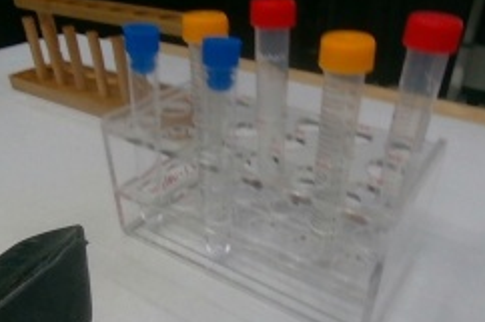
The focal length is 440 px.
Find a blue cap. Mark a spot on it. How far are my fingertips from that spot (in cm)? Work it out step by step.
Where the fingertips would meet: at (290, 243), depth: about 11.2 cm
Blue cap: at (139, 33), depth: about 19.2 cm
Ahead = object depth - fingertip depth = 19.2 - 11.2 = 8.0 cm
Right of the fingertips: about -6.0 cm
Down from the fingertips: about -8.9 cm
Distance = sqrt(ahead^2 + right^2 + down^2) = sqrt(8.0^2 + (-6.0)^2 + (-8.9)^2) = 13.4 cm
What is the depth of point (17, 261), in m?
0.070
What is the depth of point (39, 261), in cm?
7.1
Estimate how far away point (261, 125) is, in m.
0.225
